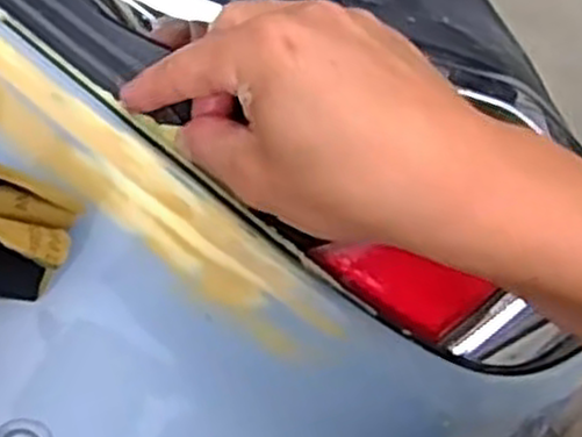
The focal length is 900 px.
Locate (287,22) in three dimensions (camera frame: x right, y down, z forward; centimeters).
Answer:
(-0.2, -6.3, 28.9)

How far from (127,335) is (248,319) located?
0.157 ft

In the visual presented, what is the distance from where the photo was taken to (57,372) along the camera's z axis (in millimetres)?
348

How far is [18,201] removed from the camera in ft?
0.986

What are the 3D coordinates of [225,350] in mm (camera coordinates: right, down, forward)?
(-27, 52, 359)

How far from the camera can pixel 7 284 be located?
318mm

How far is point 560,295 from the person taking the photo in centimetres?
27.8

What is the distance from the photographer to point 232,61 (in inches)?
11.51

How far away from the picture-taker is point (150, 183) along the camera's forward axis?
1.133 ft

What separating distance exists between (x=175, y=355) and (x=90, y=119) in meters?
0.098

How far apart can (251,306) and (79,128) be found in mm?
96

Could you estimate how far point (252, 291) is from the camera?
0.354m

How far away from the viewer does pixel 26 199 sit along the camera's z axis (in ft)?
0.993

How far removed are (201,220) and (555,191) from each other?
0.132m

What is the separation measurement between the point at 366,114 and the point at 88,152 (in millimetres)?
120

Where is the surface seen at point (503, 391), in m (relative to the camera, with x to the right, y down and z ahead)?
(0.092, 0.075, 0.418)

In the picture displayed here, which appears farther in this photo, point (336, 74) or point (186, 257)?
point (186, 257)

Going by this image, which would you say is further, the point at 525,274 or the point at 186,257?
the point at 186,257

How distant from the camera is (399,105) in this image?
28.1 cm

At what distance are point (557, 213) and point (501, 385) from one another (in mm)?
161
